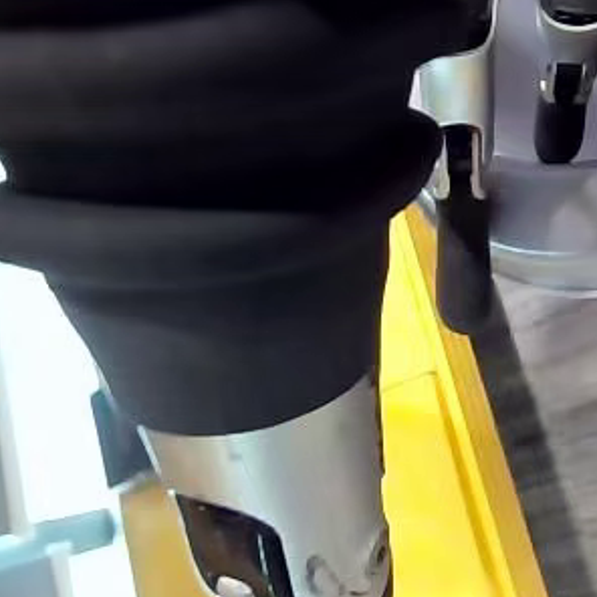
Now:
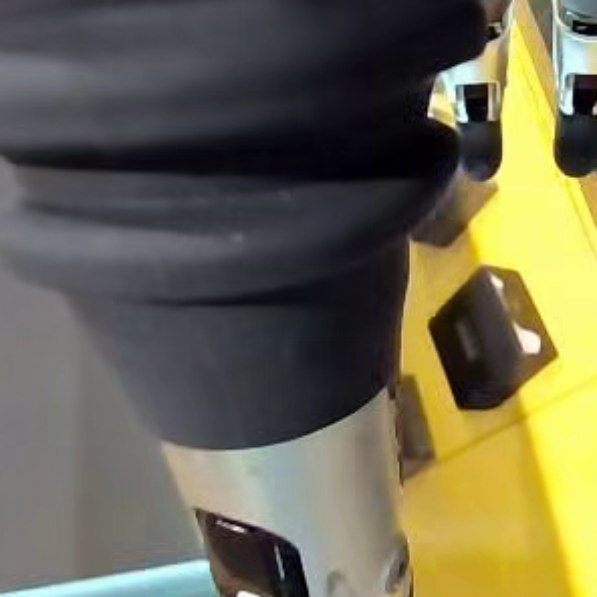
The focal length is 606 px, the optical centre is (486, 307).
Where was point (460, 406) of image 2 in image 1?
hidden
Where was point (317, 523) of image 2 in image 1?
on the gripper
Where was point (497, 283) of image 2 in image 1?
hidden
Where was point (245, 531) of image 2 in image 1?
on the gripper
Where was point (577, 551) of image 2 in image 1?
hidden
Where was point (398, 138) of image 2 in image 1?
on the gripper
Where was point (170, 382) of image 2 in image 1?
on the gripper
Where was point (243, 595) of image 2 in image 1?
on the gripper
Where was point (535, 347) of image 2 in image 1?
hidden
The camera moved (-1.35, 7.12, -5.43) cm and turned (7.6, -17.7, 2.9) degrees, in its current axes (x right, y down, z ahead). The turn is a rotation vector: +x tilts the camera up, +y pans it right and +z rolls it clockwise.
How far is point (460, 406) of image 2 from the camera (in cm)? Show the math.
In image 1: hidden, so can't triangulate
Depth ~ 65.9 cm
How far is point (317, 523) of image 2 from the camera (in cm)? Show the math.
In image 1: it moves with the camera, so can't triangulate
Depth ~ 8.1 cm
